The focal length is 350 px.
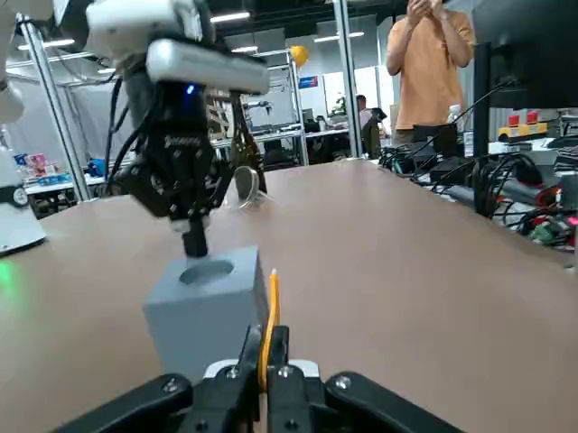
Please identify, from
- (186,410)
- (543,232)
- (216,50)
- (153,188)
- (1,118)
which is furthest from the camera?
(1,118)

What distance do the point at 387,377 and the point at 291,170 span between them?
115.6cm

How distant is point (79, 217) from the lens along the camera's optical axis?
111.4cm

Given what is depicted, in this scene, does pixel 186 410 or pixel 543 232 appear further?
pixel 543 232

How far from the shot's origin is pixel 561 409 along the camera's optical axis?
0.732 feet

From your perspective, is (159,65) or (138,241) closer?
(159,65)

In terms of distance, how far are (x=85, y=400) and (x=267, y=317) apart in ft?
0.55

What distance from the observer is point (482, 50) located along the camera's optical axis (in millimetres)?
958

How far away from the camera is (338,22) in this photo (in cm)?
130.8

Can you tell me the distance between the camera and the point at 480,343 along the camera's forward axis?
291mm

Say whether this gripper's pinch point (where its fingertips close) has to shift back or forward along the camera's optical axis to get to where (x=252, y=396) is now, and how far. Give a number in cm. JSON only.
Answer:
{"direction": "back", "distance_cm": 4.7}

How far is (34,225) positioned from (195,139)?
72.2 cm

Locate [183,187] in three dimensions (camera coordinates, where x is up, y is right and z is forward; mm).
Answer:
(29, -102, 334)

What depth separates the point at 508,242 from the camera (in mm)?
466

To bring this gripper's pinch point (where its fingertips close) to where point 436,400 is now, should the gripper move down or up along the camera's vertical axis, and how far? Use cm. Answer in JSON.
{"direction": "down", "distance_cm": 7.3}

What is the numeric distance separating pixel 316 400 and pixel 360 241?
0.47 meters

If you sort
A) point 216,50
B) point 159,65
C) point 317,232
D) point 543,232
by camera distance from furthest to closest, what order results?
point 317,232 > point 543,232 > point 216,50 > point 159,65

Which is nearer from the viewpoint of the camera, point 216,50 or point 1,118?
point 216,50

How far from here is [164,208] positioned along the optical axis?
1.067ft

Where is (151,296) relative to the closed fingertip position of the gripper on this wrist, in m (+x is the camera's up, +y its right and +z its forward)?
(-0.009, -0.104, 0.127)

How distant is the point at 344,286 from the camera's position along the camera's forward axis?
42.0cm

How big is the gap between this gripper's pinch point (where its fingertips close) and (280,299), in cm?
26.0

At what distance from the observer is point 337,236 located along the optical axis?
58.5cm

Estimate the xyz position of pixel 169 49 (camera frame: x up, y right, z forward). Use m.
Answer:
(0.122, -0.087, 0.250)

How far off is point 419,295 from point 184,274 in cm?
24.4

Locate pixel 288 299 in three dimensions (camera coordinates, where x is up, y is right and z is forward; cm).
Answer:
(-9.5, -0.2, 41.2)
